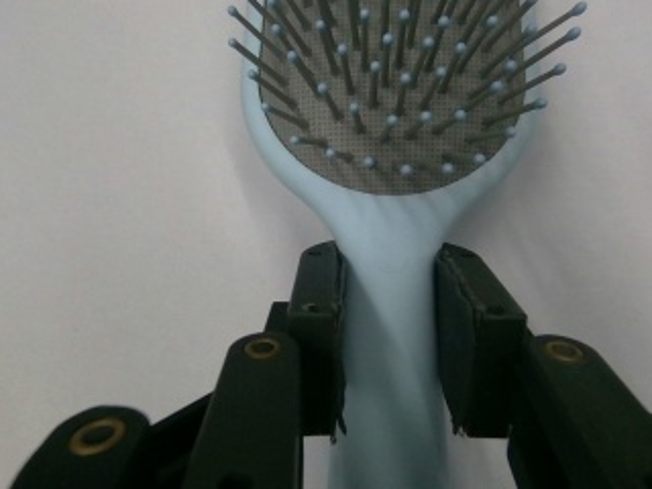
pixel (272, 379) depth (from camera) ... 62 mm.
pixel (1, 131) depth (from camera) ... 130 mm.
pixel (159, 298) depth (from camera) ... 119 mm.
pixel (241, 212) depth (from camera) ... 122 mm.
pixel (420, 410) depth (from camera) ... 83 mm.
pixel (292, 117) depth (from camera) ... 89 mm.
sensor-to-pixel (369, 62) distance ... 86 mm.
